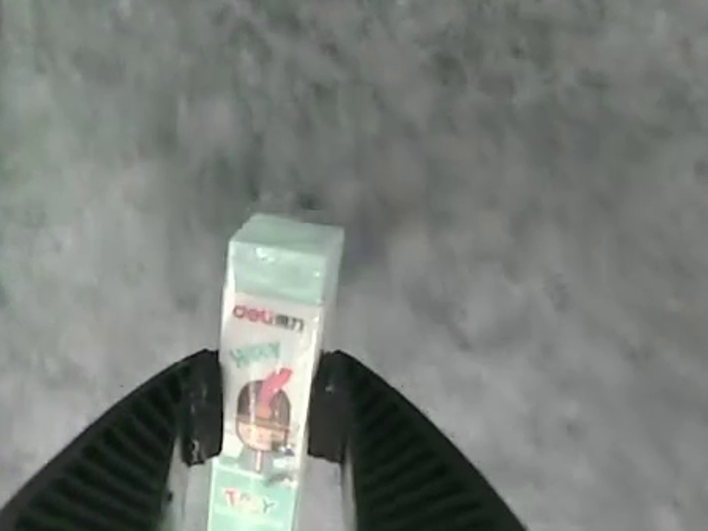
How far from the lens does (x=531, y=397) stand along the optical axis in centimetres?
15.3

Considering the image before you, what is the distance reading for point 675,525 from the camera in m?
0.161

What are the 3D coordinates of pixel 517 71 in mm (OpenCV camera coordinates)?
(29, -35, 131)

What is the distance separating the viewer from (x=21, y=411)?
16.0 centimetres

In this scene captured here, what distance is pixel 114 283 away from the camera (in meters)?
0.148

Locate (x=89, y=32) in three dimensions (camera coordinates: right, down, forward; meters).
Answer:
(-0.050, -0.044, 0.131)

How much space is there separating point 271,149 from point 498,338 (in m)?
0.060

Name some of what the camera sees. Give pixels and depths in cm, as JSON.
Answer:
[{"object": "small green eraser", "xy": [280, 275], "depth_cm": 11.6}]

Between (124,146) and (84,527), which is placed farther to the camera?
(124,146)

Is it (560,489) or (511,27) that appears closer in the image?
(511,27)

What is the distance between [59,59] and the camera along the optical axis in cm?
13.3

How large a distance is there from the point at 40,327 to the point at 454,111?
99 millimetres

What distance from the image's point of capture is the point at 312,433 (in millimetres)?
121

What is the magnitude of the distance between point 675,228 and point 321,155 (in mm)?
68

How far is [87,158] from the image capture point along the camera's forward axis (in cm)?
13.9

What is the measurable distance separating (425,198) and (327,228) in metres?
0.020

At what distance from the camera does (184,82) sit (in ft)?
0.439

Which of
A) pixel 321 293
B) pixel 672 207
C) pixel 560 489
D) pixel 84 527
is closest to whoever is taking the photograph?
pixel 84 527
